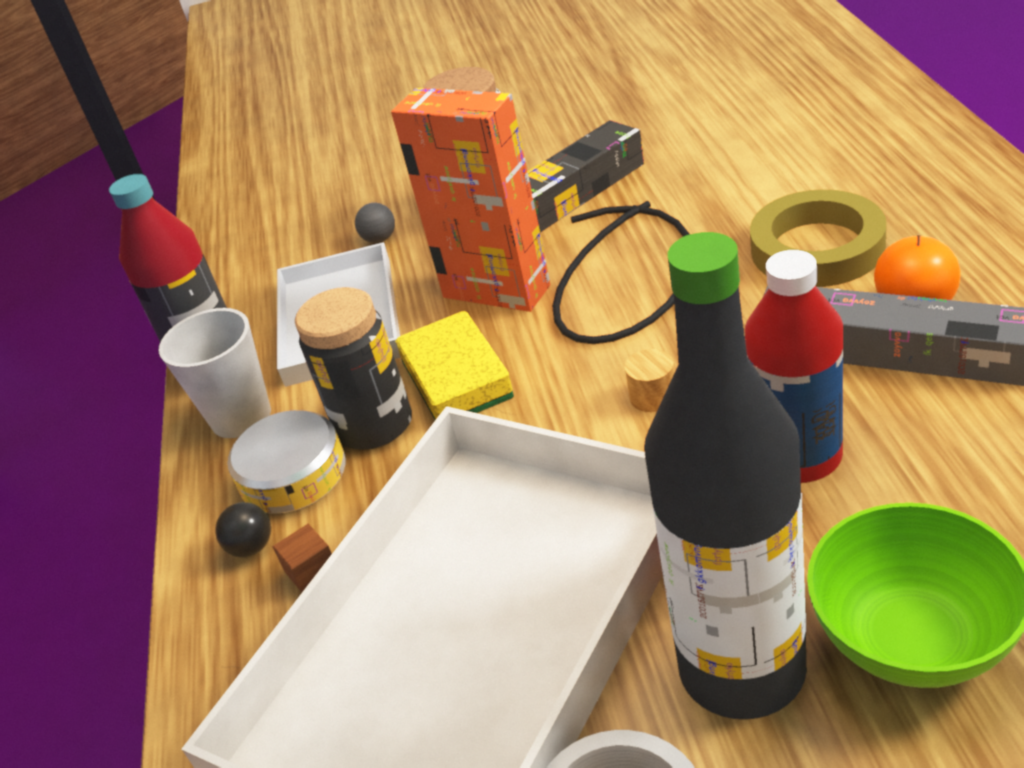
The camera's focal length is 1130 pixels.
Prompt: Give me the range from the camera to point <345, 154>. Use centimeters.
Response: 127.7 cm

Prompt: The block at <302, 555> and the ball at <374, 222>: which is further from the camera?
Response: the ball

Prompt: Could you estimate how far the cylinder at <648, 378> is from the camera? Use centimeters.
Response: 84.1 cm

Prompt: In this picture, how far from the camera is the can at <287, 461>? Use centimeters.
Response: 84.2 cm

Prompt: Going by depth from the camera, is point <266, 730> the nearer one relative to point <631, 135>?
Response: yes

